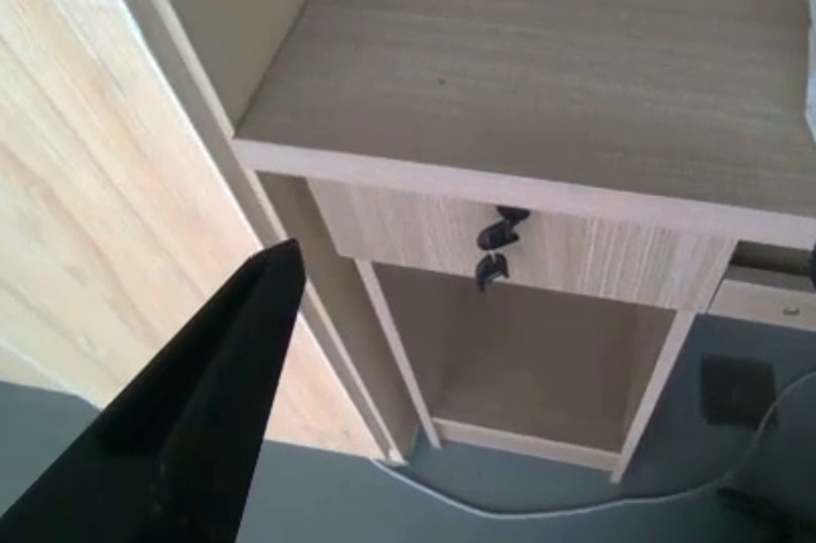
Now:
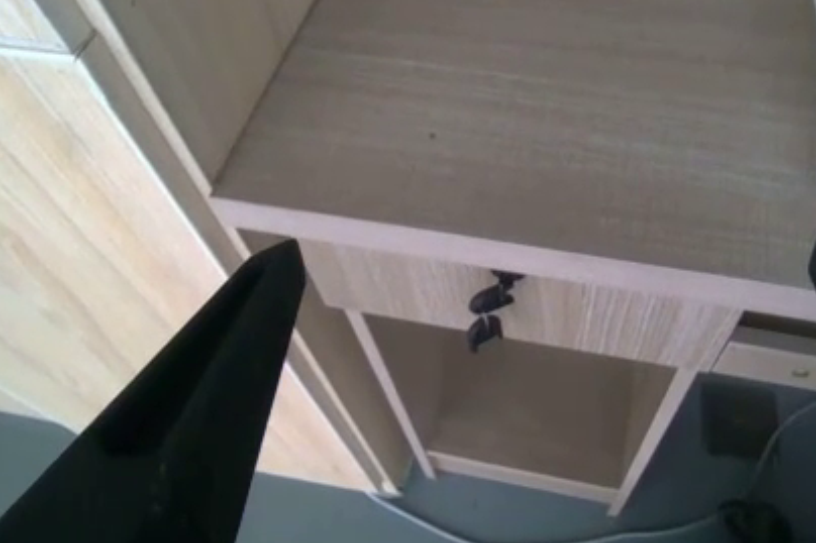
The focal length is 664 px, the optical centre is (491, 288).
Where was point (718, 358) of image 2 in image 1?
[713, 297]
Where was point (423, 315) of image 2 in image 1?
[431, 262]
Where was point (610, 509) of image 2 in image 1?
[613, 476]
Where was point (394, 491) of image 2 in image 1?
[401, 459]
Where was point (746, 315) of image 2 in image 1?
[740, 248]
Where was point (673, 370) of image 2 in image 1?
[672, 313]
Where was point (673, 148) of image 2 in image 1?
[669, 91]
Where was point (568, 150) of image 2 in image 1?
[570, 93]
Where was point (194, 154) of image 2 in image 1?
[220, 96]
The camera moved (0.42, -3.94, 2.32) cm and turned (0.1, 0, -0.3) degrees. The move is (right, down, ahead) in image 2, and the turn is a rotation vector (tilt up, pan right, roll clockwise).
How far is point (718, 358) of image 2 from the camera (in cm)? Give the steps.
Same point in image 1: (713, 297)
Lens distortion: small
With the camera's turn undone = (713, 297) rotated by (-0.1, 0, 0.3) degrees = (713, 299)
Disparity in y = 299 - 358 = -59 px
Pixels from centre = 299 - 288 = 11 px
Depth = (focal length * move down - pixels from centre * move ahead) / disparity = (664 * (-3.94) - 11 * 2.32) / (-59) = (-2616.16 - 25.52) / (-59) = -2641.68 / (-59) = 44.8 cm
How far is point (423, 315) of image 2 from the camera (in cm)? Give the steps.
Same point in image 1: (431, 262)
Lens distortion: small
With the camera's turn undone = (431, 262) rotated by (-0.1, 0, 0.3) degrees = (431, 263)
Disparity in y = 263 - 315 = -52 px
Pixels from centre = 263 - 288 = -25 px
Depth = (focal length * move down - pixels from centre * move ahead) / disparity = (664 * (-3.94) - (-25) * 2.32) / (-52) = (-2616.16 - (-58)) / (-52) = -2558.16 / (-52) = 49.2 cm
